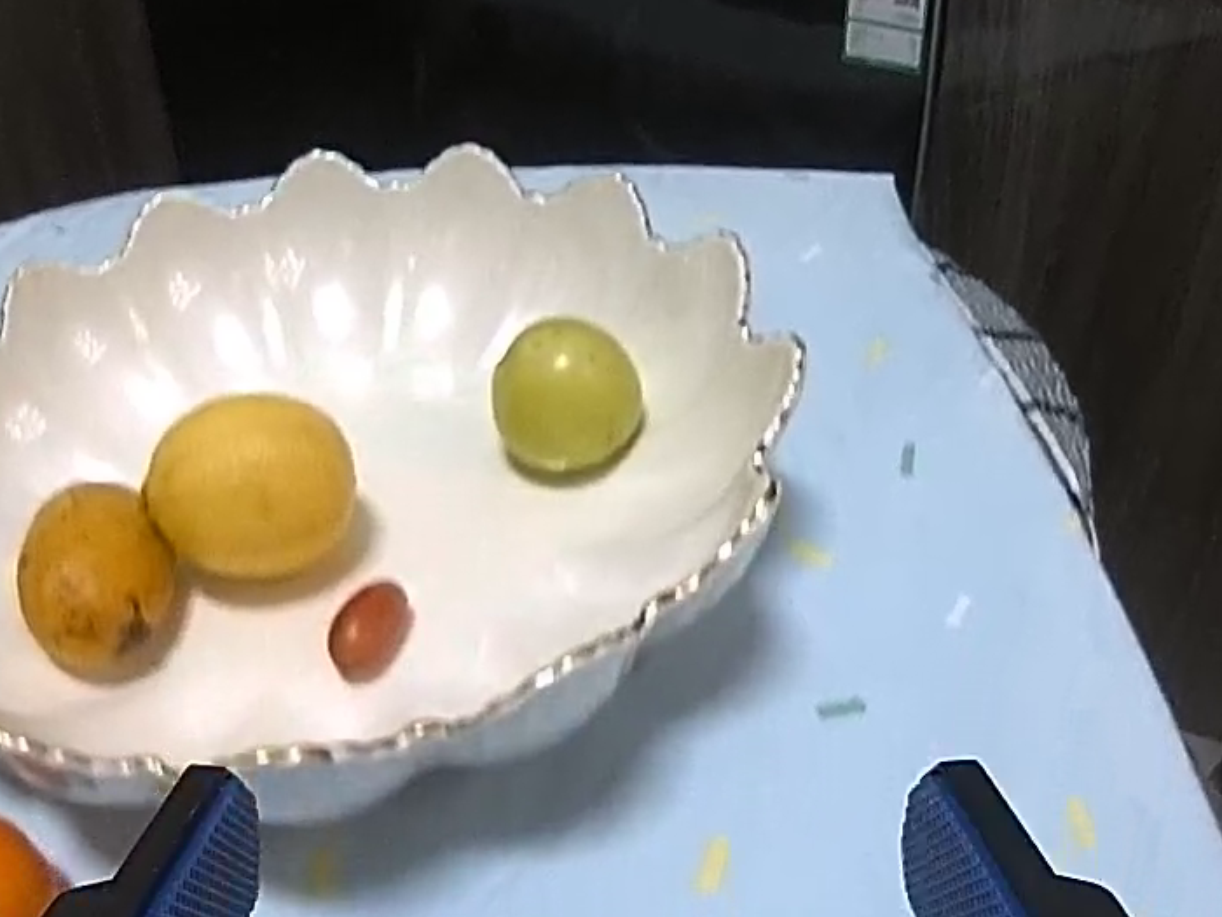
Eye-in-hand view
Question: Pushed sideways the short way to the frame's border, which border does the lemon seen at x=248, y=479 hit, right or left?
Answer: left

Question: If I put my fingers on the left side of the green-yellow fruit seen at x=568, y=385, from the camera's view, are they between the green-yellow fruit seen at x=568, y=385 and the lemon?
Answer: yes

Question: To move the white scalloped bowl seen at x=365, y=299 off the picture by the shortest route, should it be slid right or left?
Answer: left

